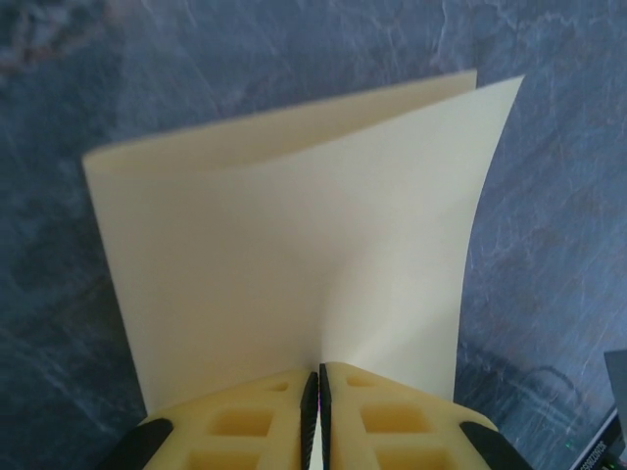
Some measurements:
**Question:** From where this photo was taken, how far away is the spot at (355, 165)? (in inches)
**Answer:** Somewhere near 3.3 inches.

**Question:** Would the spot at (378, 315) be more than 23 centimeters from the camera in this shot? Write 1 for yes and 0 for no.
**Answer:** 0

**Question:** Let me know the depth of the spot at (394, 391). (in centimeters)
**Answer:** Close to 7.3 centimeters.

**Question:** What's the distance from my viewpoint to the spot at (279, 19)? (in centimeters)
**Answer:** The depth is 6.2 centimeters.

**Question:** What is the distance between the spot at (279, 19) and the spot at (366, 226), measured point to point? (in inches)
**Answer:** Best guess: 1.9 inches.

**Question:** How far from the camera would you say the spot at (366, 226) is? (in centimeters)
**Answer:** Estimated at 9.1 centimeters.

